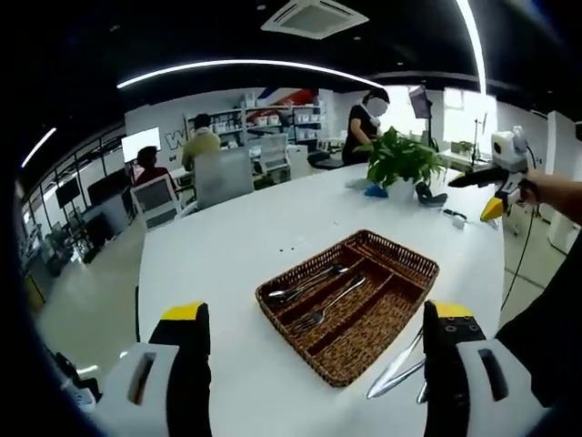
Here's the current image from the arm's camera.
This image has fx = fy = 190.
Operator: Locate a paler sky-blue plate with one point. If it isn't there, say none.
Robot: none
Operator: Find a brown wicker cutlery basket and give the pixel. If it isn't there, say none.
Robot: [401, 252]
Operator: Please verify whether the lens is less than 1000 mm from the potted green plant at pixel [400, 157]. (yes/no)
If it isn't there, say none.
Robot: Yes
Operator: Tell which is farther away: pixel [444, 264] or pixel [362, 72].
Robot: Pixel [362, 72]
Operator: At which pixel can you see a fork, and how far away, in mm? If it isn't there, say none.
Robot: [317, 317], 344 mm
